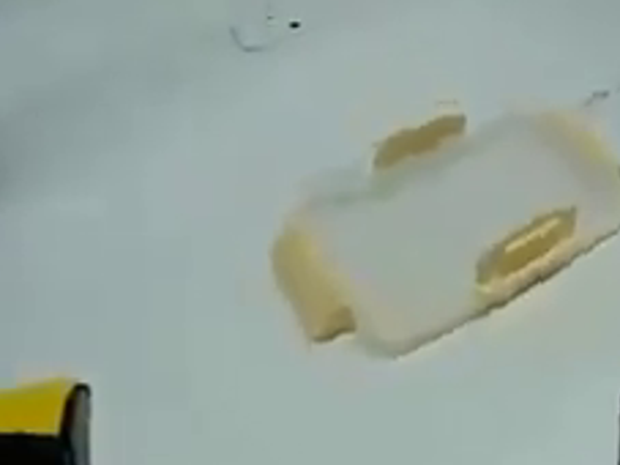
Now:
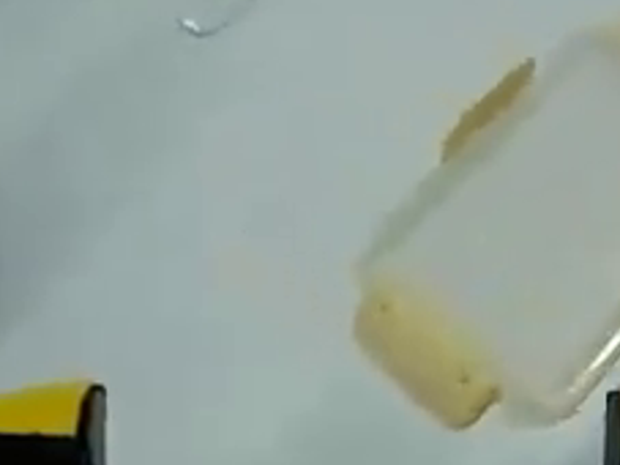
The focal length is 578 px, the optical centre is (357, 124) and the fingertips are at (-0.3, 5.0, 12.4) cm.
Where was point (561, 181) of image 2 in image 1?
[457, 205]
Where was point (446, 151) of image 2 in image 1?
[378, 160]
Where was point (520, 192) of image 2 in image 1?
[424, 204]
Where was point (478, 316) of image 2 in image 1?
[361, 273]
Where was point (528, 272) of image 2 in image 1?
[408, 255]
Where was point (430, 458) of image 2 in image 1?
[289, 355]
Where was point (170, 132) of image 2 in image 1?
[196, 106]
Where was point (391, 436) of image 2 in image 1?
[269, 333]
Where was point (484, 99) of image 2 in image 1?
[415, 130]
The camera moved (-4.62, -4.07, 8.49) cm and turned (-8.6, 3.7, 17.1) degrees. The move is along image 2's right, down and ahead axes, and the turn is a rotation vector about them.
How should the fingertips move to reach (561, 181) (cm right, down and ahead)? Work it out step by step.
Same point in image 1: (457, 205)
Lens distortion: small
Corrected for the turn = (457, 205) rotated by (8.6, -3.7, -17.1) degrees = (425, 92)
Shift in x = 425 - 561 = -136 px
Pixels from centre = 425 - 357 = 68 px
Depth = (focal length * move right - pixels from centre * move ahead) / shift = (578 * (-4.62) - 68 * 8.49) / (-136) = (-2670.36 - 577.32) / (-136) = -3247.68 / (-136) = 23.9 cm
Right of the camera ~ 8.8 cm
Down from the camera ~ 2.5 cm
Offset = (right, down, depth) - fingertips = (8.8, 2.5, 23.9) - (-0.3, 5.0, 12.4) = (9.1, -2.5, 11.5) cm
Would closing now pinch that exact spot? no
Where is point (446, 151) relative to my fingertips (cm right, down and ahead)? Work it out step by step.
Same point in image 1: (378, 160)
Lens distortion: small
Corrected for the turn = (378, 160) rotated by (8.6, -3.7, -17.1) degrees = (338, 72)
Shift in x = 338 - 446 = -108 px
Pixels from centre = 338 - 357 = -19 px
Depth = (focal length * move right - pixels from centre * move ahead) / shift = (578 * (-4.62) - (-19) * 8.49) / (-108) = (-2670.36 - (-161.31)) / (-108) = -2509.05 / (-108) = 23.2 cm
Right of the camera = (x - centre x) * depth / focal length = (446 - 357) * 23.2 / 578 = 3.6 cm
Down from the camera = (y - centre y) * depth / focal length = (151 - 124) * 23.2 / 578 = 1.1 cm
Offset = (right, down, depth) - fingertips = (3.6, 1.1, 23.2) - (-0.3, 5.0, 12.4) = (3.9, -3.9, 10.8) cm
Would closing now pinch that exact spot? no
